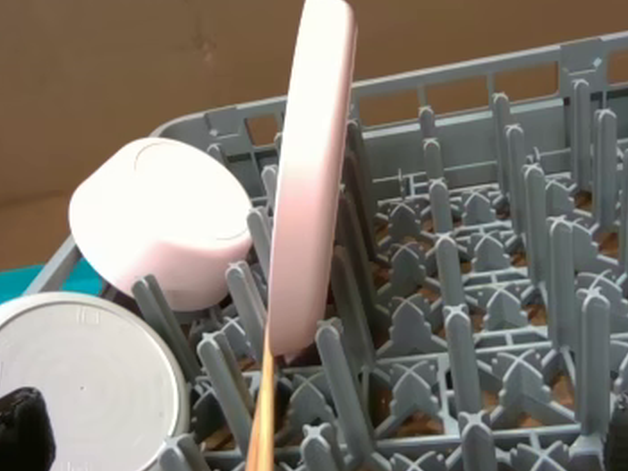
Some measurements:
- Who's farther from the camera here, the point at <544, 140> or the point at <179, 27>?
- The point at <179, 27>
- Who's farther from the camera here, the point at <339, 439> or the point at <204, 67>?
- The point at <204, 67>
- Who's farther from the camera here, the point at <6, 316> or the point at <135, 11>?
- The point at <135, 11>
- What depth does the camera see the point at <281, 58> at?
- 579mm
